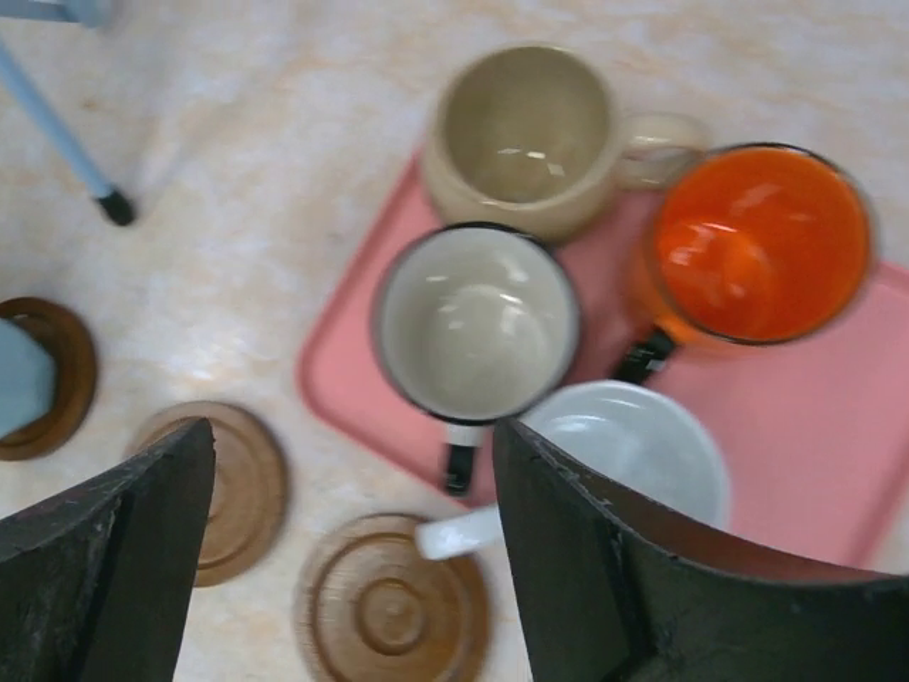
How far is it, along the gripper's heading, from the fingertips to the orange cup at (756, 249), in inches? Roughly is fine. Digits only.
7
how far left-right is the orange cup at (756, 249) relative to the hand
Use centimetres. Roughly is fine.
right 21
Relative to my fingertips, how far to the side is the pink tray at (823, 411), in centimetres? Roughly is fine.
right 24
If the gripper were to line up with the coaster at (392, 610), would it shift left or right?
right
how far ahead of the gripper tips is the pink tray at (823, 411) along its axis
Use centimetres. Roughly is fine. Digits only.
10
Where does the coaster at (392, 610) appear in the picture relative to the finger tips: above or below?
below
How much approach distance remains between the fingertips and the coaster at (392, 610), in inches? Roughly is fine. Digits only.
1
